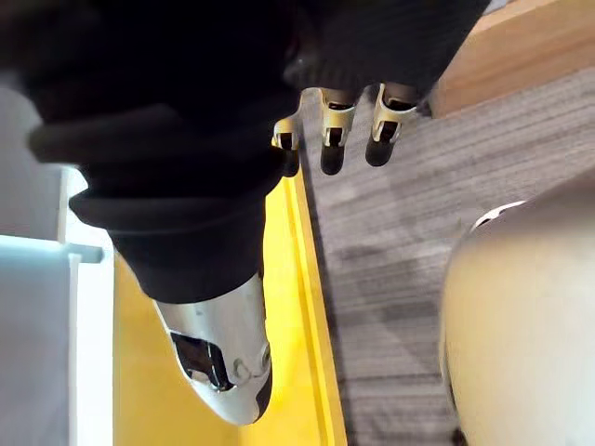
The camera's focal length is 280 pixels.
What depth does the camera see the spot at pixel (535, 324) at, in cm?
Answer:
9.4 centimeters
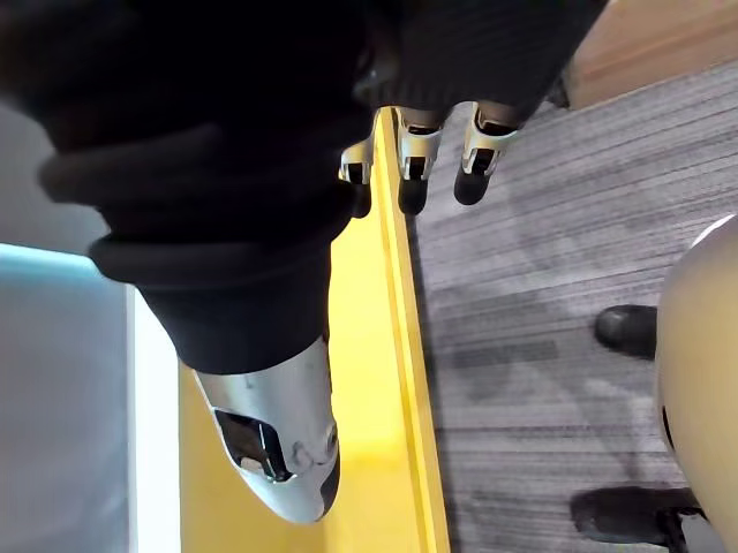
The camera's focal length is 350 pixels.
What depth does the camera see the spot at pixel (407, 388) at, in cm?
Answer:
47.3 centimeters
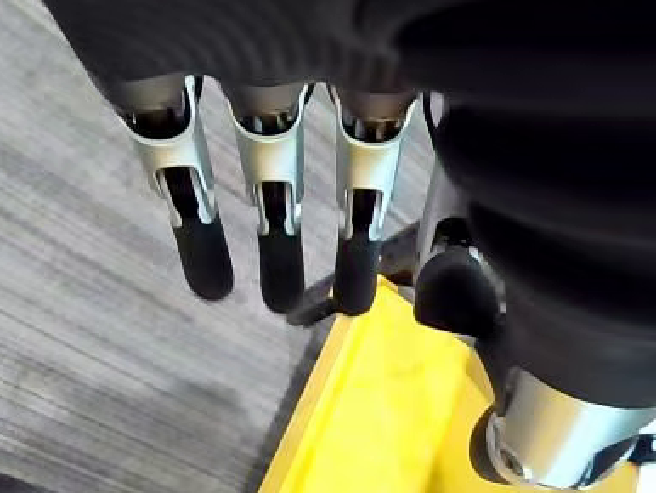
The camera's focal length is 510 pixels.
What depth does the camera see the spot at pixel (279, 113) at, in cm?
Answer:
12.7 centimeters
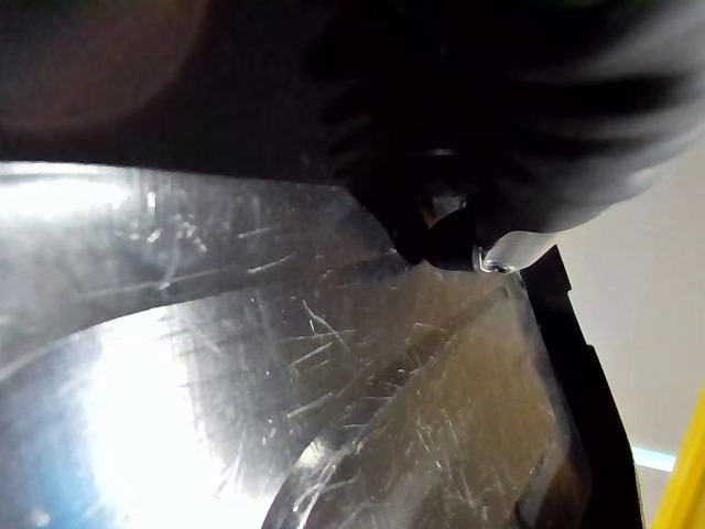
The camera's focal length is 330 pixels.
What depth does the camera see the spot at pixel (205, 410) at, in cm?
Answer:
6.0 centimeters
